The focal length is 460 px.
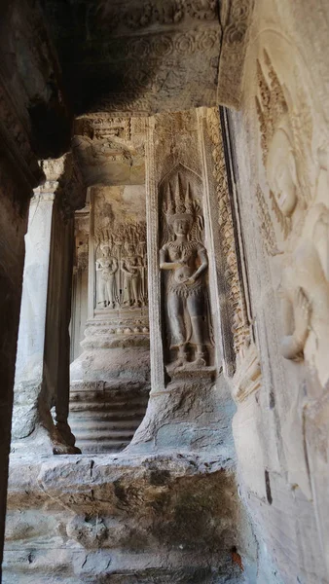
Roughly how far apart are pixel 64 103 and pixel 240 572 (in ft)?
11.3

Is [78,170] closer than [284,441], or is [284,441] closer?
[284,441]

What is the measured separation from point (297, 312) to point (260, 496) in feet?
5.08

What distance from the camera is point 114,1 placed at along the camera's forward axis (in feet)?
5.57

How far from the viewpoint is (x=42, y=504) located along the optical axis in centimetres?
368

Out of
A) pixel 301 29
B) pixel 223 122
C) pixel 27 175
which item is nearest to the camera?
pixel 301 29

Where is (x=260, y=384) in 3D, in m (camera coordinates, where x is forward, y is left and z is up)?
(2.38, -0.49, -0.48)

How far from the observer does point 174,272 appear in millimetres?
5113

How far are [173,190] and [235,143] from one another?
3132 mm

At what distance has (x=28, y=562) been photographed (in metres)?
3.67

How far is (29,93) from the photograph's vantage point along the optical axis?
175 cm

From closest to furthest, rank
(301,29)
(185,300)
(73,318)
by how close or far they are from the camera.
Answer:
(301,29), (185,300), (73,318)

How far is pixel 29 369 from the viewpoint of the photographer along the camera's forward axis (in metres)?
4.91

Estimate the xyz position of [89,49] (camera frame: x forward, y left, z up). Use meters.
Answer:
(1.81, 0.30, 0.96)

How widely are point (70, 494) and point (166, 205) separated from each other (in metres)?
3.24

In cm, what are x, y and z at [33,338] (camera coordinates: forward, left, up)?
(508, 144, -51)

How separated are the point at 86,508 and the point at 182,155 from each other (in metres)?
3.93

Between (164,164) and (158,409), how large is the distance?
289cm

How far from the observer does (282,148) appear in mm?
1401

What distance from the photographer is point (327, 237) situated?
1121 mm

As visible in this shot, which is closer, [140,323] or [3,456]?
[3,456]

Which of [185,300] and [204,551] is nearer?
[204,551]

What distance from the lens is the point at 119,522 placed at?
12.0 ft
